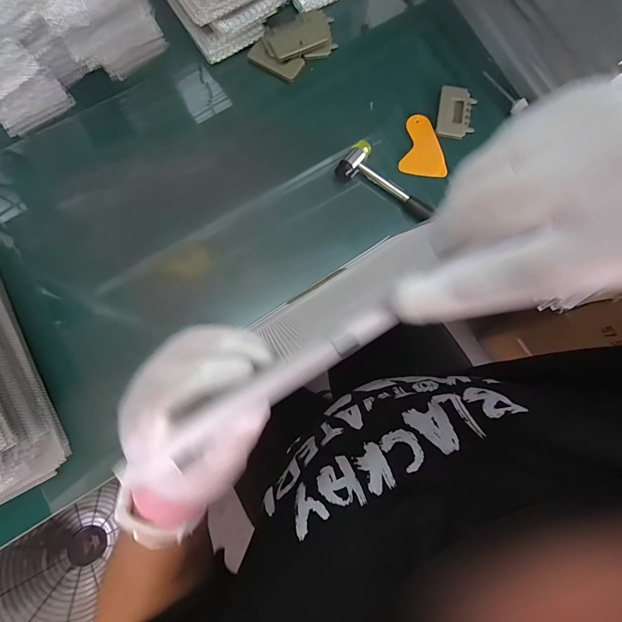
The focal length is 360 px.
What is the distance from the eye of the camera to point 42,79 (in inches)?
20.63

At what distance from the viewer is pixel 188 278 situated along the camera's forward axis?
0.980 meters

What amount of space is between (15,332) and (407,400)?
487 millimetres

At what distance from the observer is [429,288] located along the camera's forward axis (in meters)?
0.140

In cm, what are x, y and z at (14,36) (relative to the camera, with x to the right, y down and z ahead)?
(-33.2, -30.7, 40.2)

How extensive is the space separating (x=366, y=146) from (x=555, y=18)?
11.38 inches

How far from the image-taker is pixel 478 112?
2.078 ft

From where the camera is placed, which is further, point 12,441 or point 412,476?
point 12,441

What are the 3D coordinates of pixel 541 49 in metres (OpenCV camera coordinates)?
(0.328, -0.371, 0.511)

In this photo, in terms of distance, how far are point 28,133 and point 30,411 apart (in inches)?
16.53

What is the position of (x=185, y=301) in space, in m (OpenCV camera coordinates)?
(-0.344, -0.026, 0.985)

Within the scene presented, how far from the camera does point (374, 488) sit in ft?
0.883

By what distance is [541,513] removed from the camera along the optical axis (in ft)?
0.726

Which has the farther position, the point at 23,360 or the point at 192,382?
the point at 23,360

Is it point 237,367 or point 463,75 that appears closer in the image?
point 237,367

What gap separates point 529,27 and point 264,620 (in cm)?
74.9

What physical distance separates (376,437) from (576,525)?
0.440ft

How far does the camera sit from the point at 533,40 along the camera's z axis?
0.516m

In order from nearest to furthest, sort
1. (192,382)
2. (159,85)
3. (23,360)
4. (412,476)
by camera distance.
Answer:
(192,382) < (412,476) < (23,360) < (159,85)

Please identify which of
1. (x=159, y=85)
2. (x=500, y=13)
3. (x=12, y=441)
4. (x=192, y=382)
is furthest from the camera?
(x=159, y=85)

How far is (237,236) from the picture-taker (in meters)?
0.971

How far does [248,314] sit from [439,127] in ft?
2.362

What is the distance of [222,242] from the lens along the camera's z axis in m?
0.979
